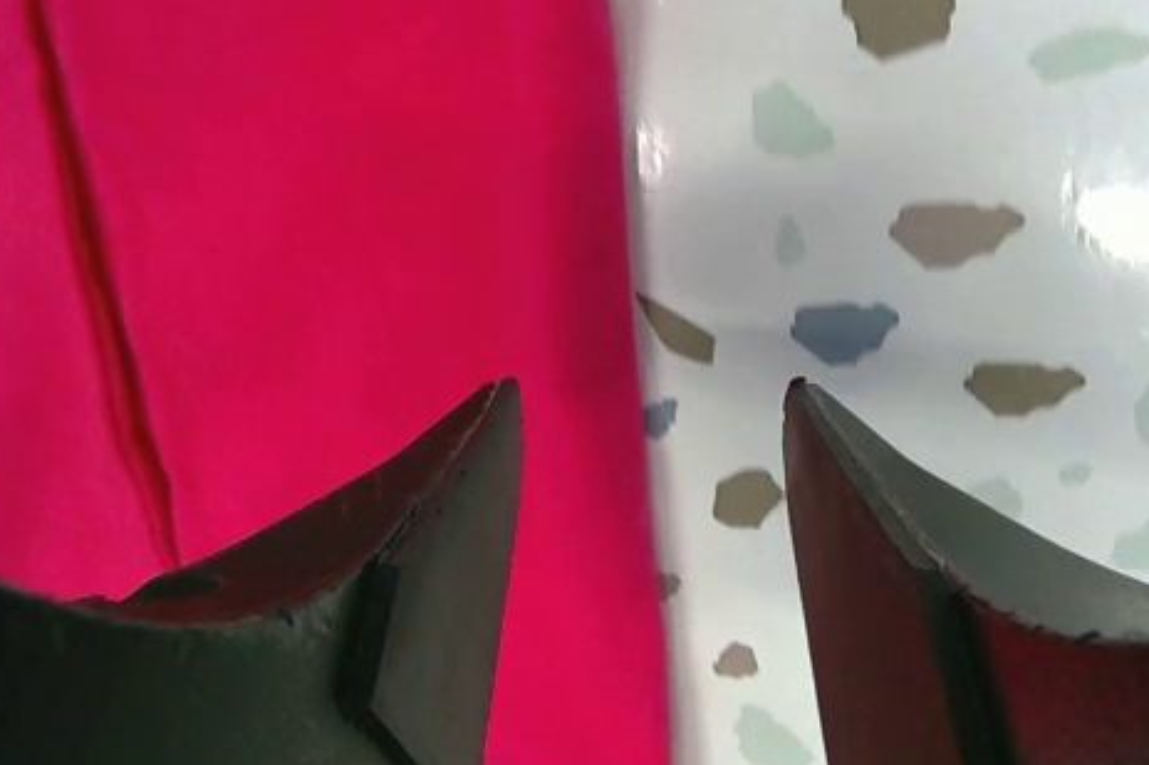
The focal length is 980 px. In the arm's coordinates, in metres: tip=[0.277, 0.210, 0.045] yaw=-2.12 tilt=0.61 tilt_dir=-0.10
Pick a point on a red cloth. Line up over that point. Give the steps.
Red cloth: at (234, 134)
Spot straight below the gripper: (706, 324)
Gap right in the picture: about -0.093 m
Gap up in the picture: about 0.032 m
Picture right, in the arm's axes = (cos(yaw), sin(yaw)) = (cos(-2.12), sin(-2.12)) = (-0.522, -0.853)
Picture up, in the arm's axes = (-sin(yaw), cos(yaw)) = (0.853, -0.522)
Move = gap right * picture right + gap up * picture up = -0.093 * (-0.522, -0.853) + 0.032 * (0.853, -0.522) = (0.076, 0.063) m
New position = tip + move = (0.277, 0.210) + (0.076, 0.063) = (0.353, 0.273) m
Length of the move = sqrt(0.076^2 + 0.063^2) = 0.099 m
Lined up before the move (within 0.02 m)? 0.099 >= 0.02, so no
